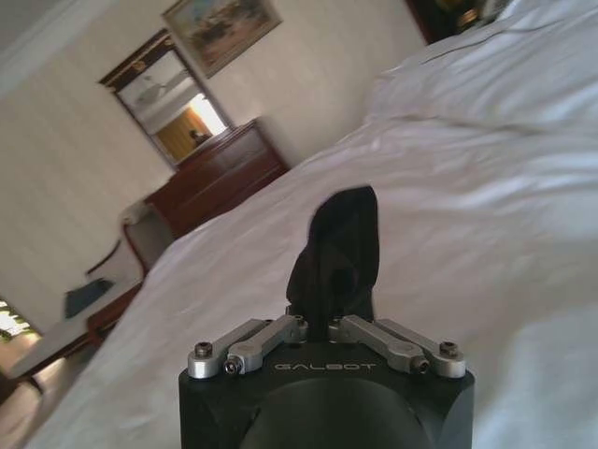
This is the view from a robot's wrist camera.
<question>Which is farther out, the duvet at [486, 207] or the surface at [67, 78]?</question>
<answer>surface at [67, 78]</answer>
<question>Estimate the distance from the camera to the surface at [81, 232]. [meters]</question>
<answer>3.57</answer>
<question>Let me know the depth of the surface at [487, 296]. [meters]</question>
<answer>0.35</answer>
